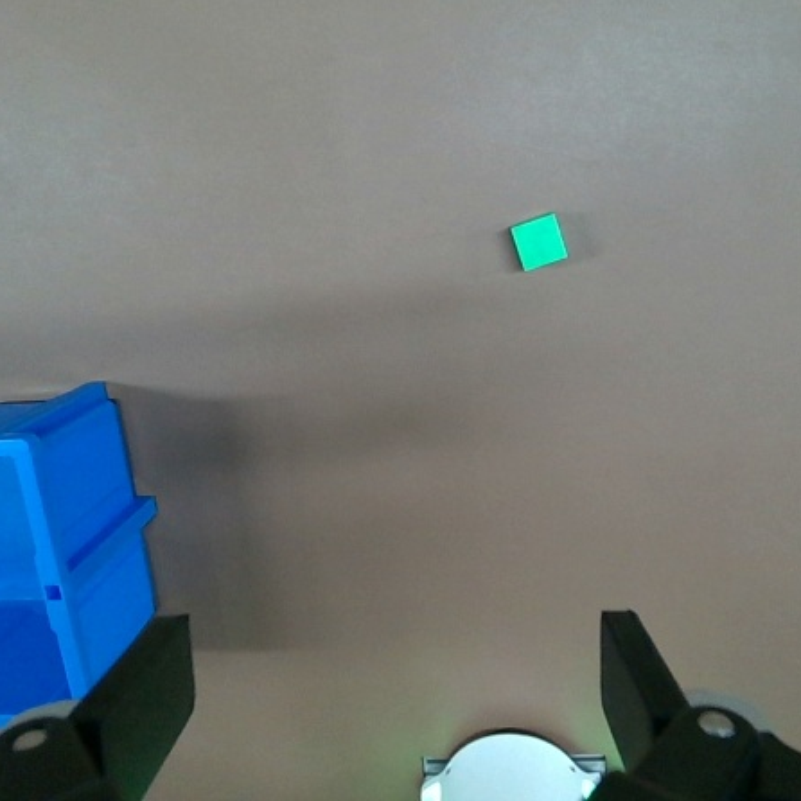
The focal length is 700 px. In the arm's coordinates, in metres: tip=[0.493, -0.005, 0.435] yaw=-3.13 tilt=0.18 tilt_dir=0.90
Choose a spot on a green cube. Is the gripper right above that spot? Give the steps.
Green cube: at (539, 245)
Going straight down, the gripper lands at: (482, 314)
Offset right in the picture ≈ 0.045 m
Offset up in the picture ≈ 0.058 m
Picture right, in the arm's axes = (cos(yaw), sin(yaw)) = (cos(-3.13), sin(-3.13)) = (-1.000, -0.012)
Picture up, in the arm's axes = (-sin(yaw), cos(yaw)) = (0.012, -1.000)
Move = offset right × picture right + offset up × picture up = 0.045 × (-1.000, -0.012) + 0.058 × (0.012, -1.000) = (-0.044, -0.059) m
Target = tip + move = (0.493, -0.005) + (-0.044, -0.059) = (0.449, -0.064) m
Length of the move = √((-0.044)² + (-0.059)²) = 0.074 m
Lined up (within 0.02 m)? 0.074 ≥ 0.02, so no
